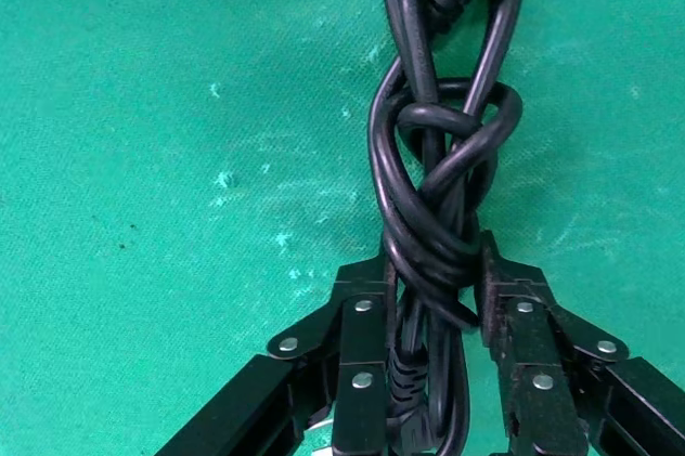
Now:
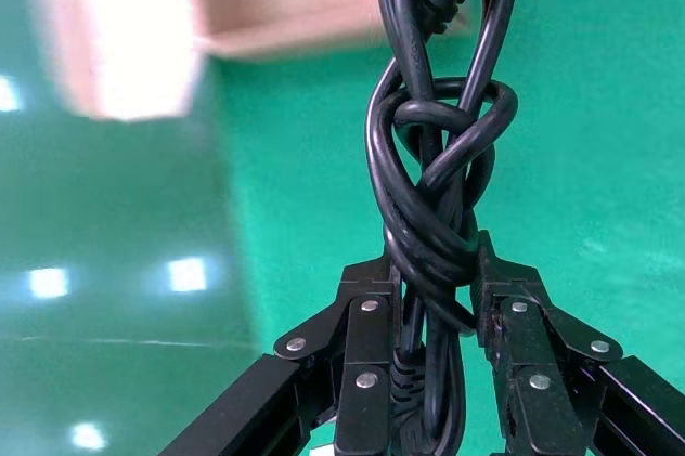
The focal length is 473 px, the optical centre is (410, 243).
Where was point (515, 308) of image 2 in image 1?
on the gripper
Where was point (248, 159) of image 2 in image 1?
out of view
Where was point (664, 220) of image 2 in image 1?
[344, 130]
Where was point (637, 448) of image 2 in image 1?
on the gripper
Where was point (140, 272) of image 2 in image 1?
out of view
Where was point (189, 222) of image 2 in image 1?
out of view
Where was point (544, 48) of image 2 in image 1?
out of view
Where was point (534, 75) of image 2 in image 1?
out of view
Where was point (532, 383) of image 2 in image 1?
on the gripper
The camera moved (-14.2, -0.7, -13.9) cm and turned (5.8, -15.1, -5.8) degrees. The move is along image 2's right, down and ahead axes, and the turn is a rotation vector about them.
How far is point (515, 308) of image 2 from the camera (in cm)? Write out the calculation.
Match in image 1: it moves with the camera, so can't triangulate
Depth by eye ~ 12.1 cm
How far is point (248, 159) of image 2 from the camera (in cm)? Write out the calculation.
Match in image 1: out of view, so can't triangulate
Depth by eye ~ 39.3 cm
